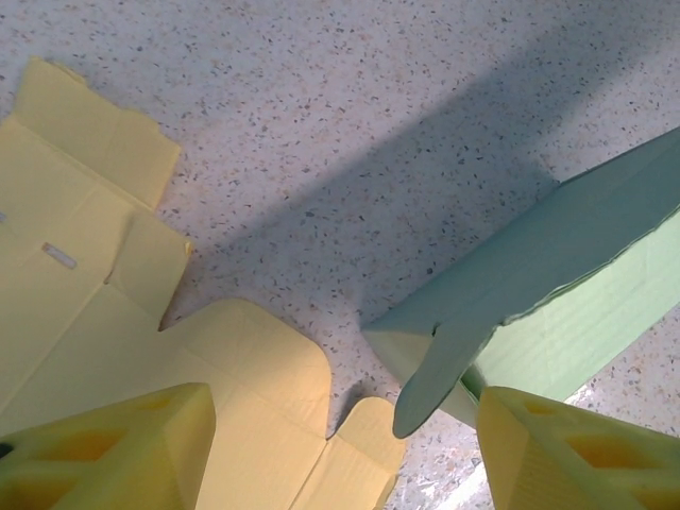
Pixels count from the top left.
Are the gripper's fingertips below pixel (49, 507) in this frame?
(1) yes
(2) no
(2)
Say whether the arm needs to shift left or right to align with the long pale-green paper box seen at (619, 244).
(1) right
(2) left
(1)
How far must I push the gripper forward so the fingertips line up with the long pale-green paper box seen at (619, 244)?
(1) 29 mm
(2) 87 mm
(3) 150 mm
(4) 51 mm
(1)
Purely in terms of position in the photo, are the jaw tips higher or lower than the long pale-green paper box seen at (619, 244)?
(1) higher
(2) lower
(2)
